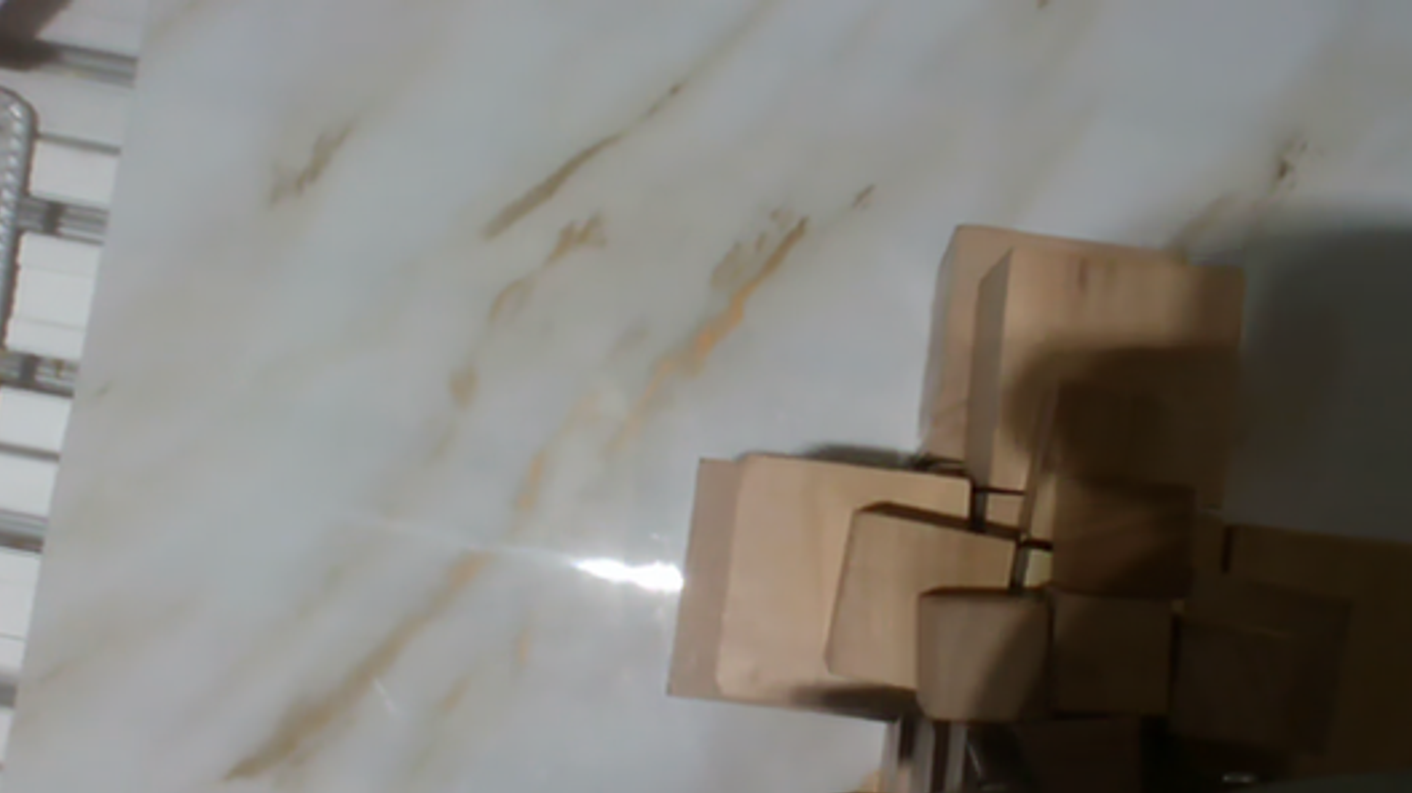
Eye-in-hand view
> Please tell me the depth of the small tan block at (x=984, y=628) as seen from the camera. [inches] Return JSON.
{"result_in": 7.8}
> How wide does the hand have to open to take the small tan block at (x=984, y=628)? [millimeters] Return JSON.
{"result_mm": 21}
